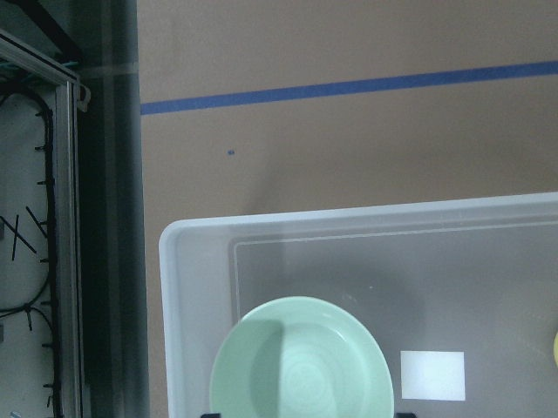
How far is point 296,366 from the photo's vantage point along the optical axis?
28.8cm

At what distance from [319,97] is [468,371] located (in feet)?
0.775

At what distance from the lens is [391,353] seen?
0.306 meters

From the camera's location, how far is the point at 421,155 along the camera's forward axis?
1.019 ft

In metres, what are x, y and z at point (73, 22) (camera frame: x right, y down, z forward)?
(-0.666, -0.614, 1.307)

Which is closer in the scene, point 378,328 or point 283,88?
point 378,328

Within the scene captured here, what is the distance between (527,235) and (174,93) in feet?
0.976

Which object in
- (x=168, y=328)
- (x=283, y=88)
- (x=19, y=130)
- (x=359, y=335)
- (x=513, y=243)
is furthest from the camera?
(x=19, y=130)

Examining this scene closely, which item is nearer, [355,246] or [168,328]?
[168,328]

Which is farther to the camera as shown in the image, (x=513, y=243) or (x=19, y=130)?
(x=19, y=130)

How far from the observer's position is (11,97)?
3.966ft

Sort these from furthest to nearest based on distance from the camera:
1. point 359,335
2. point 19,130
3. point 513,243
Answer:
point 19,130
point 513,243
point 359,335

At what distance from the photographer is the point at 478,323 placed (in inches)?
11.68

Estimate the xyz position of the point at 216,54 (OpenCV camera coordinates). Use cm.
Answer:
(-5.3, -13.2, 33.9)

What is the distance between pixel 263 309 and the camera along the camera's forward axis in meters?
0.274

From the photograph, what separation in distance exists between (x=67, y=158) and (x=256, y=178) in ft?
3.402

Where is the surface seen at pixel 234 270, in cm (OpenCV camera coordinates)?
(-3.6, 4.8, 32.7)

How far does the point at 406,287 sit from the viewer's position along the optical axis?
306 millimetres

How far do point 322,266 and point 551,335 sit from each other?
170 mm

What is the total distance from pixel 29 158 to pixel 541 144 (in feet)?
4.242

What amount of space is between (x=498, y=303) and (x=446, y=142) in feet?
0.409

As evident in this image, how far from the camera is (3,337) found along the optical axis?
3.851ft

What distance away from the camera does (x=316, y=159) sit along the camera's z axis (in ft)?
1.060
